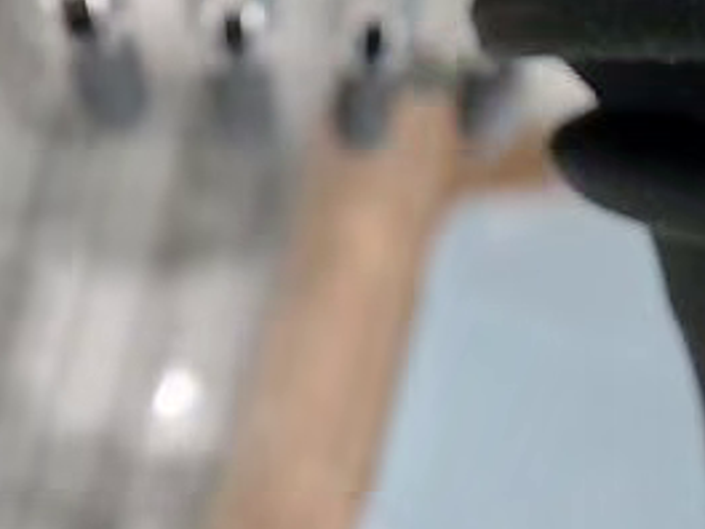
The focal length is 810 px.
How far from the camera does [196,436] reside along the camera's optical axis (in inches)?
25.12

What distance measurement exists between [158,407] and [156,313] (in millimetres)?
75

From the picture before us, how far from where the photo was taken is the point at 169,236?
602 millimetres

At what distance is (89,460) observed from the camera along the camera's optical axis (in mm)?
589

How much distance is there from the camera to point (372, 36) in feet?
0.514

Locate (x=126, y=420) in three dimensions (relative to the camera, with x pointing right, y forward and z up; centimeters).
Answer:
(-17.4, 60.2, -12.0)

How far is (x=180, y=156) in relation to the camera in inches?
23.59

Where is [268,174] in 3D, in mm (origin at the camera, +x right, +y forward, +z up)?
(-69, 642, 71)

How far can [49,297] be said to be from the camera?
0.559 metres

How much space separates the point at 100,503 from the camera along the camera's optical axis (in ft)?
1.962

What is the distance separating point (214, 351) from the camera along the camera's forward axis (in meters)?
0.638

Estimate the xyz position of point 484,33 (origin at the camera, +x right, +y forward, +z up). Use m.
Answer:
(0.011, 0.074, 0.020)

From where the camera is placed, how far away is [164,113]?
0.590 m
